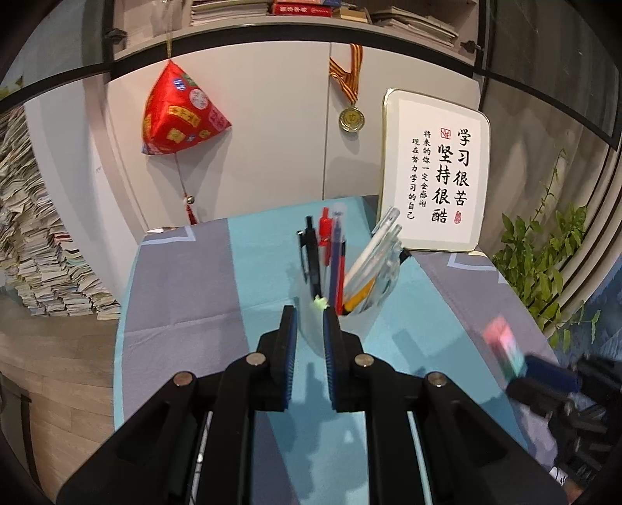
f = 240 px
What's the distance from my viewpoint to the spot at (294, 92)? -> Around 44.4cm
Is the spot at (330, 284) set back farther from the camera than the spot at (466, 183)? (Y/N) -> N
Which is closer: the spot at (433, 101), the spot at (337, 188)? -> The spot at (433, 101)
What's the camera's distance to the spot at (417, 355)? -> Around 23.1cm
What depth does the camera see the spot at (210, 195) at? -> Around 56.7cm
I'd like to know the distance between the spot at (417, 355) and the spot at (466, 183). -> Around 26.8cm
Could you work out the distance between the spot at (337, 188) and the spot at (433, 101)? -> Around 41.5cm
